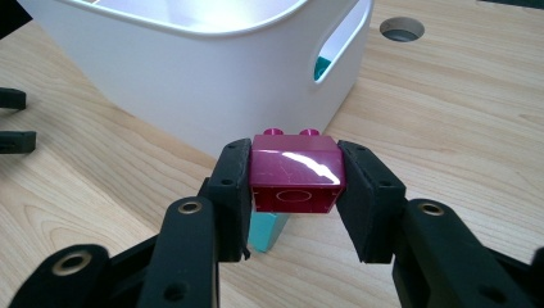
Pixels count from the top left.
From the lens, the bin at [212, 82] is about 140 mm away.
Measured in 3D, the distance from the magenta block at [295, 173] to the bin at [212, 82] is 72 mm.
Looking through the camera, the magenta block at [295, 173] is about 97 mm away.
